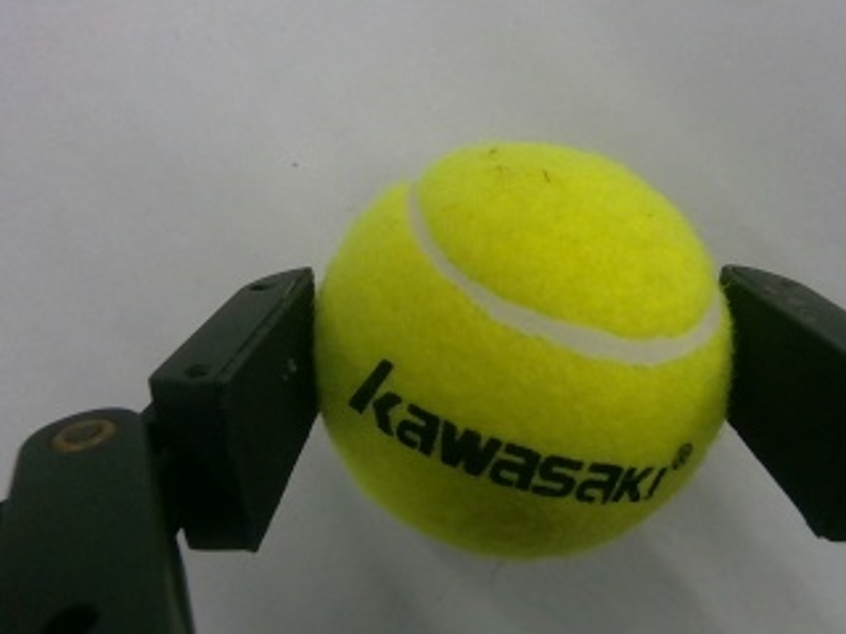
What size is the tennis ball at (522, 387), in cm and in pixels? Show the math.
True size ≈ 5.7 cm
Edge pixels: (522, 143), (522, 556)
Apparent size = 556 - 143 = 413 px
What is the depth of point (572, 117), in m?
0.13
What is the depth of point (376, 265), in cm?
7.5
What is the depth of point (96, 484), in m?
0.06
